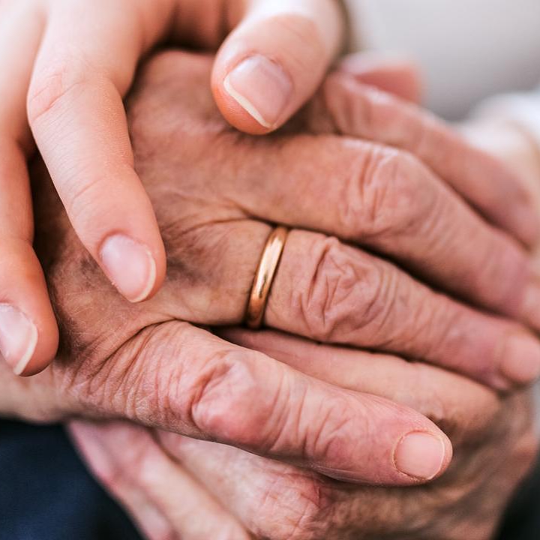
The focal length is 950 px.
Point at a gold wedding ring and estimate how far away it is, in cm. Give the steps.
Location: (265, 277)
Edges: (250, 327), (282, 225)
Apparent size = sqrt((282 - 250)**2 + (327 - 225)**2) = 107 px
Real size ~ 2.1 cm
Depth = focal length * real size / apparent size = 950 * 2.1 / 107 = 18.6 cm
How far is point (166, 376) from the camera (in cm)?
17.1
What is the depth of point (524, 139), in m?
0.260
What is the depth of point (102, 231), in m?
0.162
